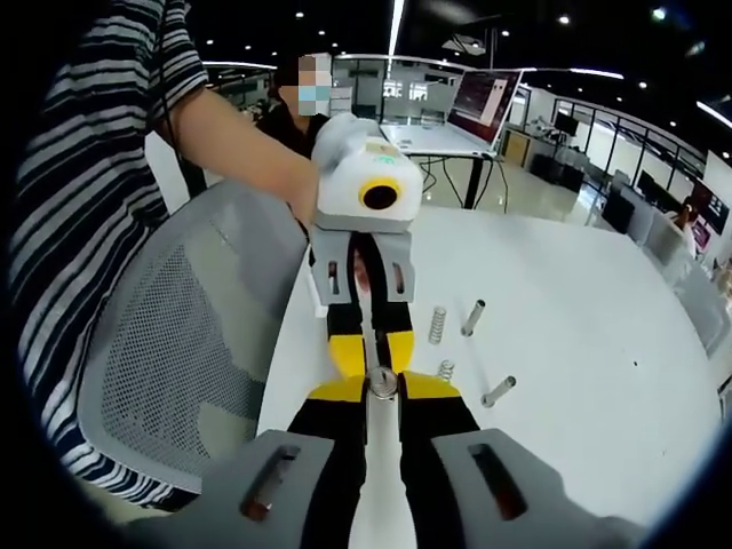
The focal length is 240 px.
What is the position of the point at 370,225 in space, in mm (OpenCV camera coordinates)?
(-4, -33, 178)

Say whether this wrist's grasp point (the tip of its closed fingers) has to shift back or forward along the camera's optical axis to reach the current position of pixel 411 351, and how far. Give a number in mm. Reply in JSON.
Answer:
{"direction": "forward", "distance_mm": 38}

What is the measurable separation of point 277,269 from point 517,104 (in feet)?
19.23

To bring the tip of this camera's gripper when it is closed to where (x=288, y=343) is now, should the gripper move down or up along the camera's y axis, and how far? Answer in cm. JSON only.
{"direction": "down", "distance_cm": 2.8}

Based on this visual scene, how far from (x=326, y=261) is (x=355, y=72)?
5.44 m

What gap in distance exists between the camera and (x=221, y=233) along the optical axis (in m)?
0.26

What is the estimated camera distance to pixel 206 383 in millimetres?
185

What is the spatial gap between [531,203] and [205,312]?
3.51 metres

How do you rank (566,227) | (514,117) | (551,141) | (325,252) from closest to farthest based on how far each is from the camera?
(325,252) < (566,227) < (551,141) < (514,117)

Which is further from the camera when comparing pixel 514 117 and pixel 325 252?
pixel 514 117

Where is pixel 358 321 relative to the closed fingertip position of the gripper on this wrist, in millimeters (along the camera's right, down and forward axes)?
(-16, -27, 38)

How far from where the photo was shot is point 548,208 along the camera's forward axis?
2649 millimetres

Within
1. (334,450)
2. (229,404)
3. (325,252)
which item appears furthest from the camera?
(229,404)

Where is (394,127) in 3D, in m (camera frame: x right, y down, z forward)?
(0.060, -0.463, 0.685)

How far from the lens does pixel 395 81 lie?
3.79 metres

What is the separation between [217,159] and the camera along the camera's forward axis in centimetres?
19.4

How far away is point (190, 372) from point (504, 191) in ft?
11.67

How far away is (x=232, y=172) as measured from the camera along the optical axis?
20.5 cm

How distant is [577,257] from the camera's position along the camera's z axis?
1.446 feet

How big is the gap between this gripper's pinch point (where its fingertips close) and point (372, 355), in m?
0.15

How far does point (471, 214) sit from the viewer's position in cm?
55.8

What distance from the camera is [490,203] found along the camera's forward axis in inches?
101.05

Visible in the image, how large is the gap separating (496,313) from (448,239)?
0.19m

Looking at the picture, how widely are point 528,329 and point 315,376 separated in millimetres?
297

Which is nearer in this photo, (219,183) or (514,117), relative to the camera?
(219,183)

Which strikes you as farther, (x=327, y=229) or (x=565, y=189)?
(x=565, y=189)

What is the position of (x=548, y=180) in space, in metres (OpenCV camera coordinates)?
(3.329, -1.748, 3.557)
